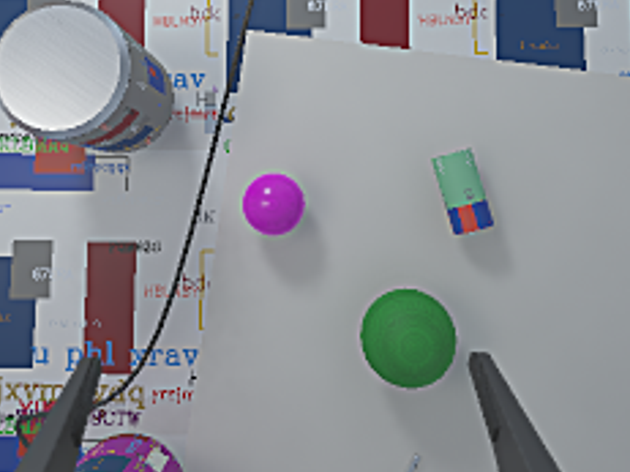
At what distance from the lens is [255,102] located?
16.46 inches

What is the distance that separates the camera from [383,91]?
16.43 inches

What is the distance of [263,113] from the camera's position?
41.9 cm

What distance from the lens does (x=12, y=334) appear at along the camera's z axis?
0.43m

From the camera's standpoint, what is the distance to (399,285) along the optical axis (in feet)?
1.40

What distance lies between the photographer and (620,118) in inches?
16.46
